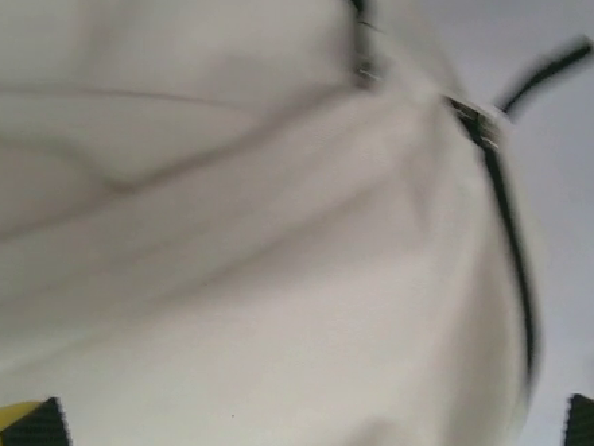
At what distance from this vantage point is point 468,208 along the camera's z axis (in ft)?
0.760

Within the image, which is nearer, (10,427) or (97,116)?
(10,427)

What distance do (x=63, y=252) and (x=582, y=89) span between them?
0.362 metres

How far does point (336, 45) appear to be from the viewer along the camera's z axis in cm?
22.3

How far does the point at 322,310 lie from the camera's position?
22.0 centimetres

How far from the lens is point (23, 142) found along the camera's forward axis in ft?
0.700

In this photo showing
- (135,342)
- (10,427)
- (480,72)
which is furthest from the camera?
(480,72)

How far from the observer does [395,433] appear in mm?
233

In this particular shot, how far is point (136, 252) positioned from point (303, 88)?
3.74 inches

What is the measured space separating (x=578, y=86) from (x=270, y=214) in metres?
0.288

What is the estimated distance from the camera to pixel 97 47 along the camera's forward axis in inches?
8.97

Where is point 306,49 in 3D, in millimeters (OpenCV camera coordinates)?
(4, -73, 223)

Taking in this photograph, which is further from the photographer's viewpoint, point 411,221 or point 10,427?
point 411,221

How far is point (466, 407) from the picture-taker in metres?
0.242

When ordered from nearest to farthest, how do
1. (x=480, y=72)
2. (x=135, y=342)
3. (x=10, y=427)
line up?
1. (x=10, y=427)
2. (x=135, y=342)
3. (x=480, y=72)

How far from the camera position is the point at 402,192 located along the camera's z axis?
8.83 inches

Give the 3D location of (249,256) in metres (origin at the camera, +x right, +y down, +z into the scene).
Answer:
(-0.019, 0.013, 0.211)

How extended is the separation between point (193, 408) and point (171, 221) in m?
0.073

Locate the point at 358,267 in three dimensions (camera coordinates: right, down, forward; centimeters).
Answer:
(2.6, 1.9, 22.1)

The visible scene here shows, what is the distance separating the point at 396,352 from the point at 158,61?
161mm

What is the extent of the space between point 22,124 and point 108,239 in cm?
6.1

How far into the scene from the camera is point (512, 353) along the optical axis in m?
0.239

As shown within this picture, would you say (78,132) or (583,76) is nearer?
(78,132)
